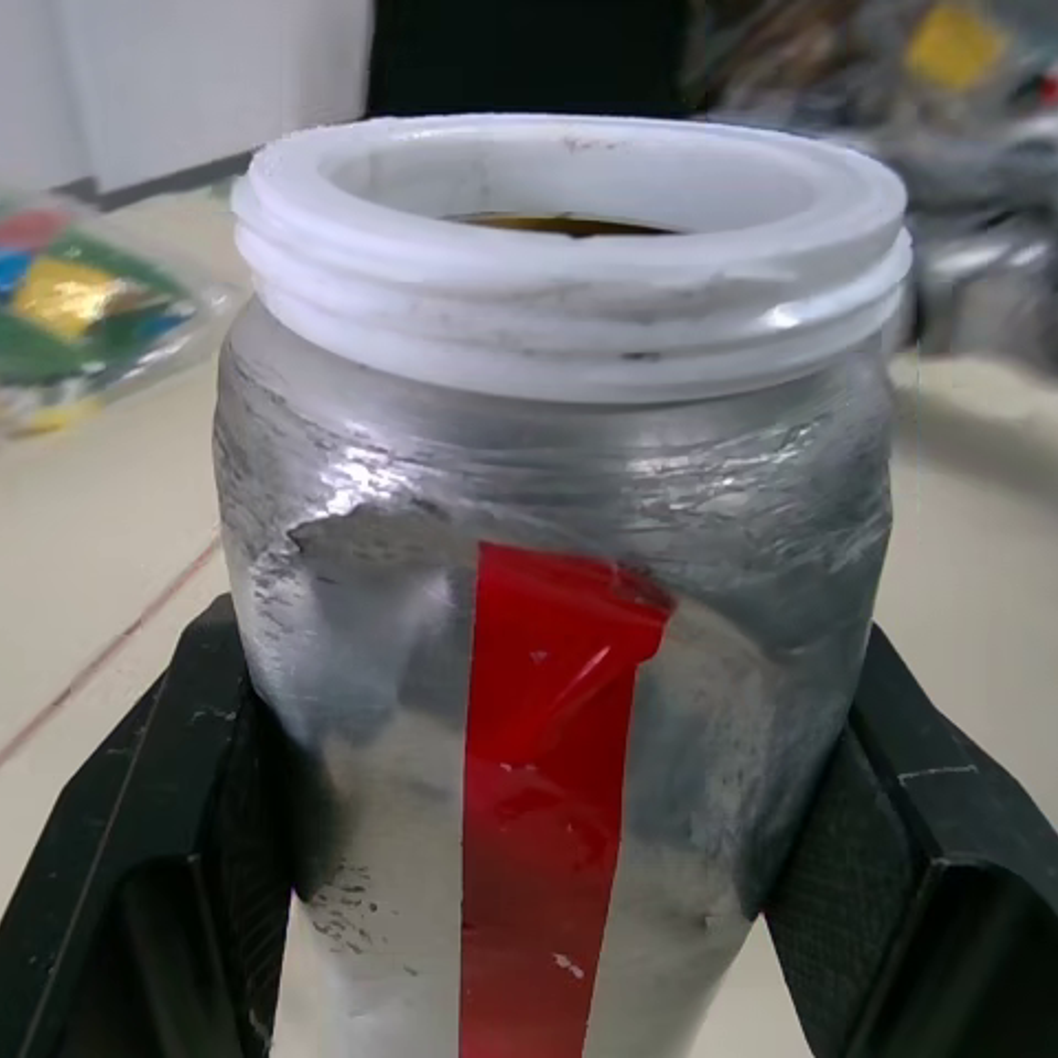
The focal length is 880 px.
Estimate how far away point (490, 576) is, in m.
0.056
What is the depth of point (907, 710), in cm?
6.6
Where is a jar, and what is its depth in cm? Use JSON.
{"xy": [552, 486], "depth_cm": 5.4}
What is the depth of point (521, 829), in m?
0.062
